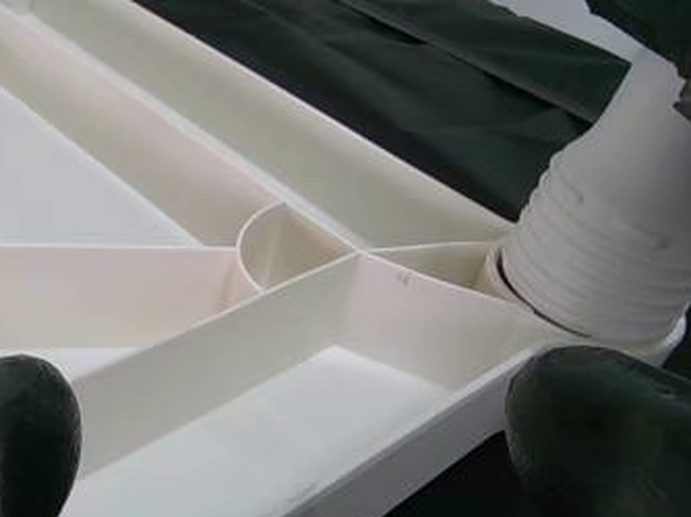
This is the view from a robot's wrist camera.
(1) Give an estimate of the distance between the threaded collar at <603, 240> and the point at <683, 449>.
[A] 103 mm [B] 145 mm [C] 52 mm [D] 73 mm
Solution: B
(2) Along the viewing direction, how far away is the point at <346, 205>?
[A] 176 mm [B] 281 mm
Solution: B
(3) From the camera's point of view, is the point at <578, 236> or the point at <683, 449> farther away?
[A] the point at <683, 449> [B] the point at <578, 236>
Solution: B
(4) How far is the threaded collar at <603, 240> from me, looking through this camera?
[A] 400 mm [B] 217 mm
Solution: B
